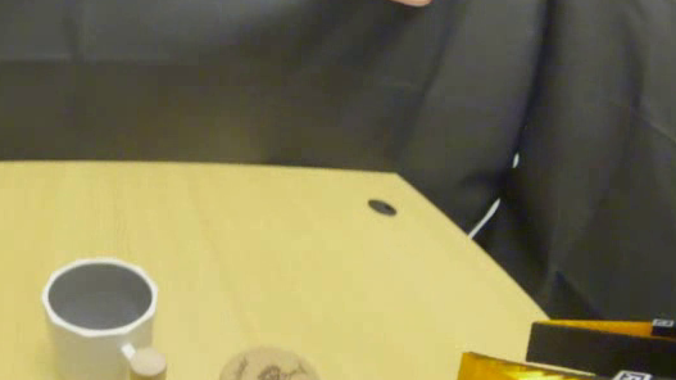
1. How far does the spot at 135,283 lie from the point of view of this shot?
Roughly 24.6cm.
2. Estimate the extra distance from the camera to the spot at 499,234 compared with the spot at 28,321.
67.5cm, approximately.
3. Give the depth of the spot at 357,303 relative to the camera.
44.6cm, roughly.
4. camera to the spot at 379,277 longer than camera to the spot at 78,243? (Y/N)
Y.
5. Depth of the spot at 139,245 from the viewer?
40.4cm.
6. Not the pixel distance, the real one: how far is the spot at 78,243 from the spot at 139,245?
Best guess: 6.8cm.
